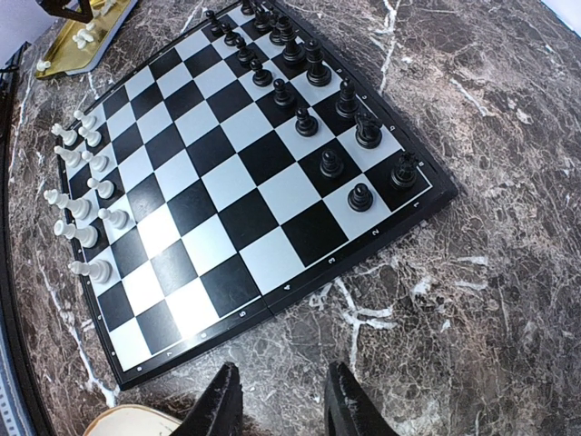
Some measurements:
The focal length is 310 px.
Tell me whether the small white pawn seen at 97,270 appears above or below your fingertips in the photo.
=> In the photo, the small white pawn seen at 97,270 is above the fingertips.
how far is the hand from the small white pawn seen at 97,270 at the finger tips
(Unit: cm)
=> I estimate 18.7 centimeters.
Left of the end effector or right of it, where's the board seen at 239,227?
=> The board seen at 239,227? left.
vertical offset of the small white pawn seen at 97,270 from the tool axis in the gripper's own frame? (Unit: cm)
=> You'd move 4.0 centimeters down.
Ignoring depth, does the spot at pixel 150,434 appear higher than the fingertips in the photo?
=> No.
